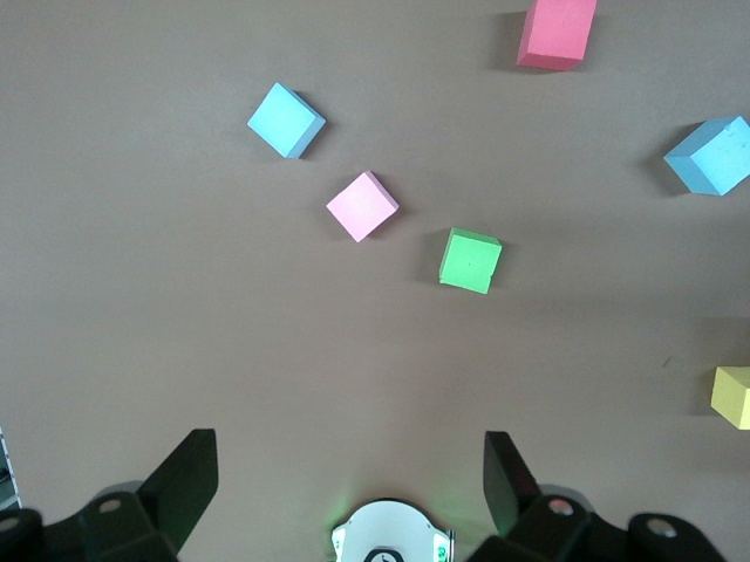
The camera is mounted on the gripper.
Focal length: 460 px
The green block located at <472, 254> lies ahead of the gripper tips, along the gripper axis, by 0.39 m.
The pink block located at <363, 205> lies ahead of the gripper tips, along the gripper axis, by 0.39 m.
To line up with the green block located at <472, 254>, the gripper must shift right.
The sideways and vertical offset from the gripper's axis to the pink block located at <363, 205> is 0.01 m left and 0.12 m up.
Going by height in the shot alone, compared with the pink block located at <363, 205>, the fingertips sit lower.
